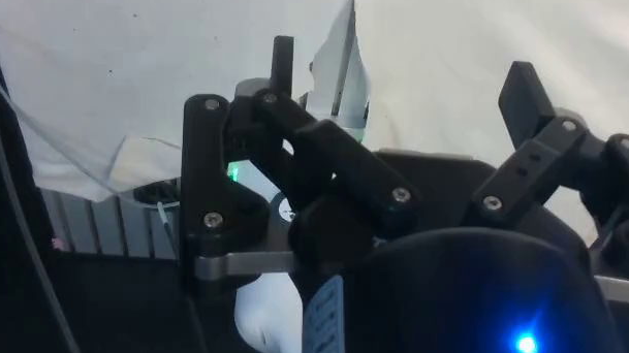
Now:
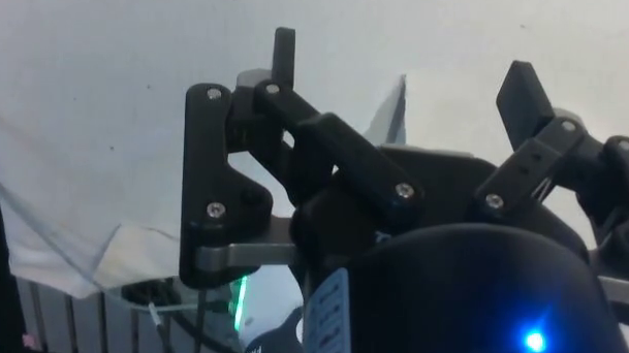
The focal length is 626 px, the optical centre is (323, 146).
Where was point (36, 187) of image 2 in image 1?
[50, 109]
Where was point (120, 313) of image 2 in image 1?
[134, 212]
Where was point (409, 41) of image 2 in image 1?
out of view
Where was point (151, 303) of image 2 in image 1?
[159, 202]
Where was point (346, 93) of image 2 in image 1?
[305, 10]
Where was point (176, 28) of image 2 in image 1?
out of view
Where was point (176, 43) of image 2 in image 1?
out of view
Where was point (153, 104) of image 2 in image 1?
[141, 31]
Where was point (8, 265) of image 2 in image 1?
[33, 179]
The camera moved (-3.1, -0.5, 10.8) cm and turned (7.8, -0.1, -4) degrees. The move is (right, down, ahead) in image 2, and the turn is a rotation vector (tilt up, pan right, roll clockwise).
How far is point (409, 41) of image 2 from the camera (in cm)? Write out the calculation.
Match in image 1: out of view, so can't triangulate
Depth by eye ≈ 51.9 cm
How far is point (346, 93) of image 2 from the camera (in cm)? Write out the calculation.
Match in image 1: (305, 10)
Lens distortion: small
Without the rotation = (305, 10) rotated by (-7.8, 0.1, 4) degrees = (313, 96)
Shift in x = 313 - 346 = -33 px
Pixels from centre = 313 - 323 = -10 px
Depth = (focal length * move right - pixels from centre * move ahead) / shift = (626 * (-3.1) - (-10) * 10.8) / (-33) = (-1940.6 - (-108)) / (-33) = -1832.6 / (-33) = 55.5 cm
